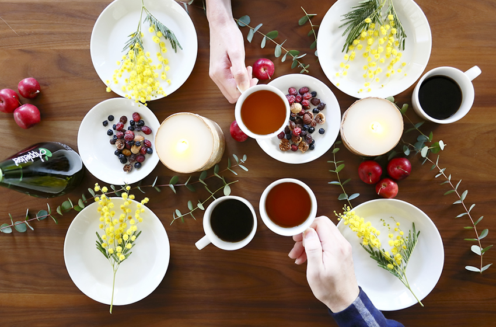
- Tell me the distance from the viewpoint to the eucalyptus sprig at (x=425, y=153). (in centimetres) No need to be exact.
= 60
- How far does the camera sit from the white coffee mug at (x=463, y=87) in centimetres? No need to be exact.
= 58
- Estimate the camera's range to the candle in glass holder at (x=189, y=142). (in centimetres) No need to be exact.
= 57
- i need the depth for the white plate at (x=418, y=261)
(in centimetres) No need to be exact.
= 62
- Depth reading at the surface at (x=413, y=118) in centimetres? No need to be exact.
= 63
